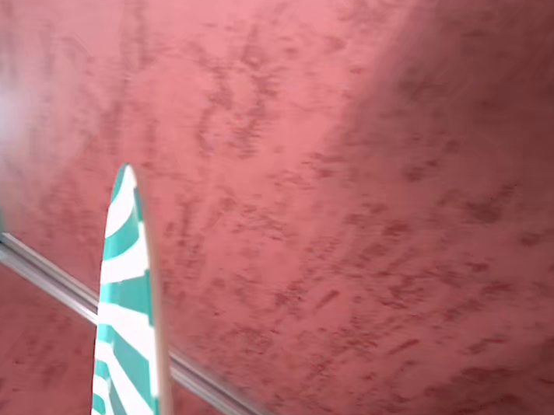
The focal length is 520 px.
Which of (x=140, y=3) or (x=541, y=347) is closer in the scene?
(x=140, y=3)

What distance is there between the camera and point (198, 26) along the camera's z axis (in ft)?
1.282

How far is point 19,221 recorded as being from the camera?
77.5 centimetres

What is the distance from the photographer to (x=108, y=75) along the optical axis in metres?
0.462

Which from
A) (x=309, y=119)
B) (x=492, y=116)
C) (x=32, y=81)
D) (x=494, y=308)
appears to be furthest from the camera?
(x=32, y=81)

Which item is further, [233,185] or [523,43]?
[233,185]

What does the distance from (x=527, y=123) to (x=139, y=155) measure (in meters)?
0.325

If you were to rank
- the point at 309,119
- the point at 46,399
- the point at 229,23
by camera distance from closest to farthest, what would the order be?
the point at 229,23 < the point at 309,119 < the point at 46,399

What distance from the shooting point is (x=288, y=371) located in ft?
2.328

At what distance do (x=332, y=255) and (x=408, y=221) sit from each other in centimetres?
8.6

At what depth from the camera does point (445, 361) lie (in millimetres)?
545

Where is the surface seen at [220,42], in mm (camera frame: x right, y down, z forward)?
(-44, -108, 393)

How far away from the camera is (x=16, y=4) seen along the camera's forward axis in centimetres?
44.9

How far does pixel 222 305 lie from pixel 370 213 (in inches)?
10.94

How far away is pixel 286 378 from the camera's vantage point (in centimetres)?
72.8

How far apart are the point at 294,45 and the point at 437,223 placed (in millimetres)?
164

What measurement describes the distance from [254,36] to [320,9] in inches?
1.99

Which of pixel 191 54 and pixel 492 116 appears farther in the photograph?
pixel 191 54

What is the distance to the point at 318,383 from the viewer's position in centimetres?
69.7

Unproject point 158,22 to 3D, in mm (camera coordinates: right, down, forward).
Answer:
(-92, -127, 402)

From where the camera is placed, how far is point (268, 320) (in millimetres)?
634

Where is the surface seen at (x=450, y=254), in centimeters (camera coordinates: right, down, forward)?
(12.9, 3.7, 44.5)
